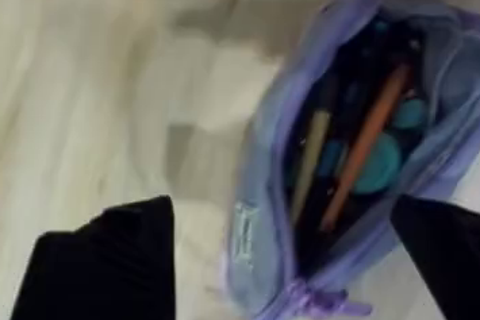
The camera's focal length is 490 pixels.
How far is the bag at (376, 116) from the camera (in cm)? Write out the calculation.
True size: about 20.3 cm
Edge pixels: (249, 316), (447, 5)
Apparent size = sqrt((447 - 249)^2 + (316 - 5)^2) = 369 px
Depth = focal length * true size / apparent size = 490 * 20.3 / 369 = 27.0 cm
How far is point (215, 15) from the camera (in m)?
0.336
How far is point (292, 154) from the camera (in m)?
0.306
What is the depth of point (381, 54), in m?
0.286
